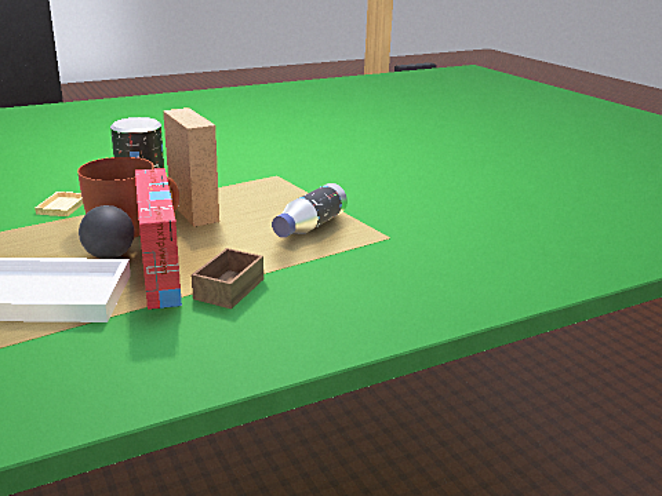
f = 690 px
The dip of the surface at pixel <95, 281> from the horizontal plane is 0 deg.
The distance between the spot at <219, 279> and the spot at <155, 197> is 12 cm.
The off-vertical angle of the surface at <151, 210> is 90 deg.
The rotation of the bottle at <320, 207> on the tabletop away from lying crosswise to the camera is 57 deg.
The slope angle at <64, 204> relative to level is 4 deg.
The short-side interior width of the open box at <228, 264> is 4 cm.
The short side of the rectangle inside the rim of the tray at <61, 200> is 4 cm.
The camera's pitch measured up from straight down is 65 deg.
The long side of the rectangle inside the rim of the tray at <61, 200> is 6 cm.
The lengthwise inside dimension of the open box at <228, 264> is 7 cm.
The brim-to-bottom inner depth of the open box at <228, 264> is 3 cm.
